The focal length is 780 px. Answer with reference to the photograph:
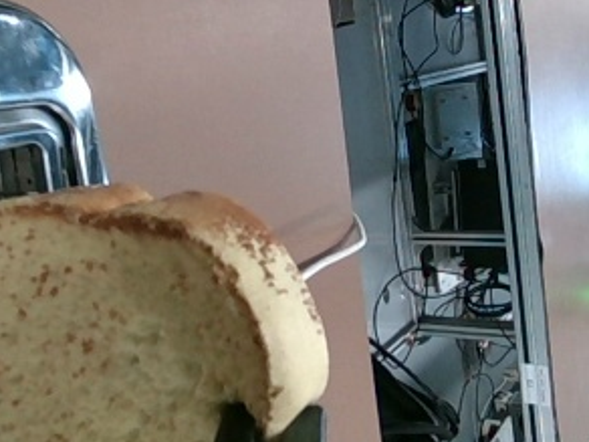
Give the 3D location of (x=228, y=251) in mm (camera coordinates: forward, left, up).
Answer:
(149, 12, -6)

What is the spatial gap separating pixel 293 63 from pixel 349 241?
195mm

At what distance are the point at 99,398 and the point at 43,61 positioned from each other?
16.2 cm

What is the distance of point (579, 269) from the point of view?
157.3 centimetres

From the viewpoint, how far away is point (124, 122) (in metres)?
0.557

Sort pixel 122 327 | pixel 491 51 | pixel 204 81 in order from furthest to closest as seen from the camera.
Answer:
pixel 491 51, pixel 204 81, pixel 122 327

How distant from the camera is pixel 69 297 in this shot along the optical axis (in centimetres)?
16.7

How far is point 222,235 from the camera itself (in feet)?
0.498

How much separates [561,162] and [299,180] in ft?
2.961

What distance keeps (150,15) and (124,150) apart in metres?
0.106

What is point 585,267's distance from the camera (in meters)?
1.618

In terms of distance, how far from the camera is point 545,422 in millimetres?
1424

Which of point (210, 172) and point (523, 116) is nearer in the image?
point (210, 172)

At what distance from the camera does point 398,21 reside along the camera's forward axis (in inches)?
89.38

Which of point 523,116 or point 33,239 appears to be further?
point 523,116

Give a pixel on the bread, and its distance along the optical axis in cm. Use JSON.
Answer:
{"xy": [57, 372], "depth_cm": 17.5}

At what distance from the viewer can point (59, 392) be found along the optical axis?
0.176m

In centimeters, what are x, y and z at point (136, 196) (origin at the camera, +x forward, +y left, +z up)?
(18.4, 3.7, 0.6)
